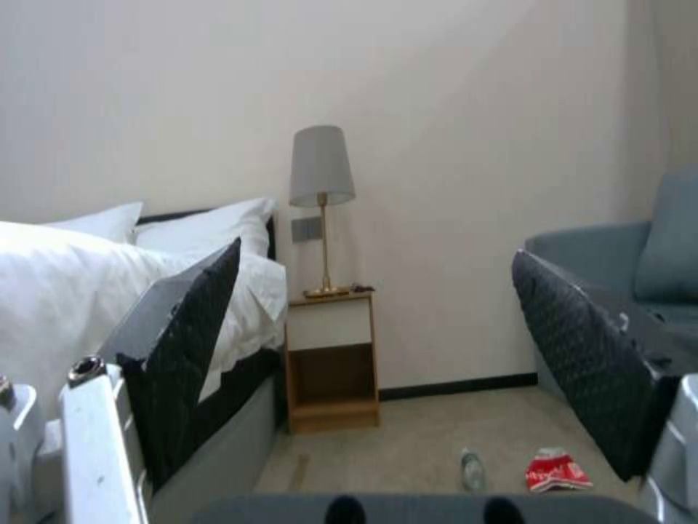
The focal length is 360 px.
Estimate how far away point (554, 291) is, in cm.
11.4
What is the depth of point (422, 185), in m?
1.925
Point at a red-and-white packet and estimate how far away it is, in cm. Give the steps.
Position in the image: (557, 469)
Edge pixels: (525, 472), (580, 467)
Span in pixels = √((580 − 525)² + (472 − 467)²) = 55 px
Physical span ≈ 15.1 cm
Distance from the camera = focal length × physical span ÷ span in pixels = 360 × 15.1 ÷ 55 = 98.8 cm
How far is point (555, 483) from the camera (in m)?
0.963
